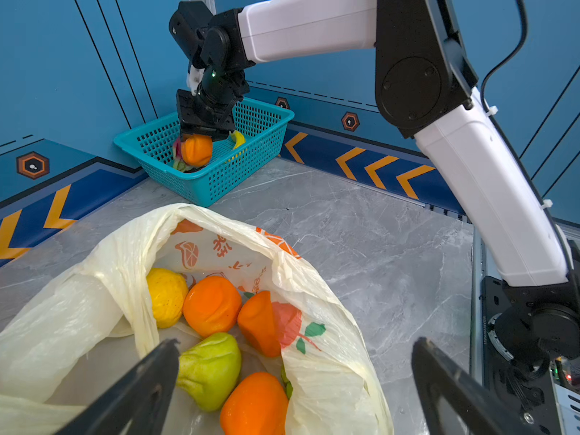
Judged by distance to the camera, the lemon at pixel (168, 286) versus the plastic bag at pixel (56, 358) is farther.
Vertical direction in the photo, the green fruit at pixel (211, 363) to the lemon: up.
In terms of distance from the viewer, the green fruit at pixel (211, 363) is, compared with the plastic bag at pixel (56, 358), farther.
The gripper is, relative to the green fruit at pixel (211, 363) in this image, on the right.
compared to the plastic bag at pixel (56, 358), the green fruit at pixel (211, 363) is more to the right in this shot.
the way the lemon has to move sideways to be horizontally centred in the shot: right.
